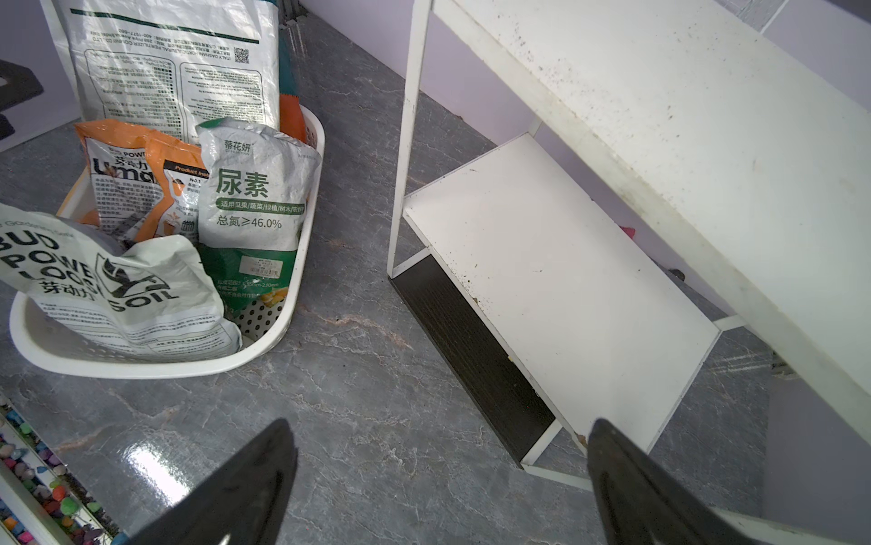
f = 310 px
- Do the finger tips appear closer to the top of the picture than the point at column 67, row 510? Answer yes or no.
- Yes
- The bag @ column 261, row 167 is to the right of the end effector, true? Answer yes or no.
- No
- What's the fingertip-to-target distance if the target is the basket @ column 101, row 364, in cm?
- Approximately 34.8 centimeters
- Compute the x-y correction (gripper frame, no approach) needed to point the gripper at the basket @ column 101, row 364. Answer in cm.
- 30.0 centimeters to the left, 10.6 centimeters down
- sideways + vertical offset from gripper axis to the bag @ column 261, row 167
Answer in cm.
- 17.6 centimeters to the left, 3.4 centimeters up
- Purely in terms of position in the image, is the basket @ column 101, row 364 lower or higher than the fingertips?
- Higher
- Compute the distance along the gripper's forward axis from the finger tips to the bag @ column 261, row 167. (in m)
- Approximately 0.244 meters
